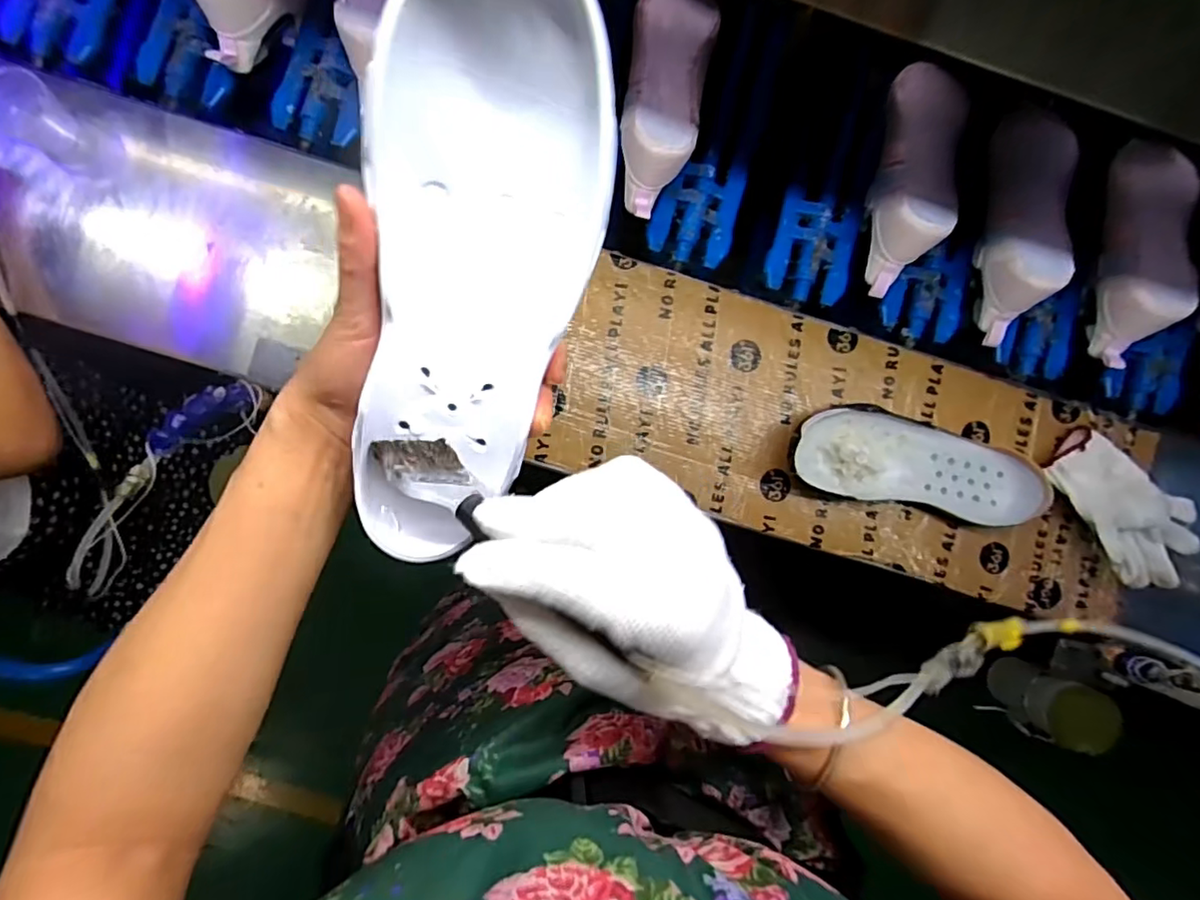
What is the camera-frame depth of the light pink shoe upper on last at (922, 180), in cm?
60.1
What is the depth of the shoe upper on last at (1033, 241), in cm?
60.0
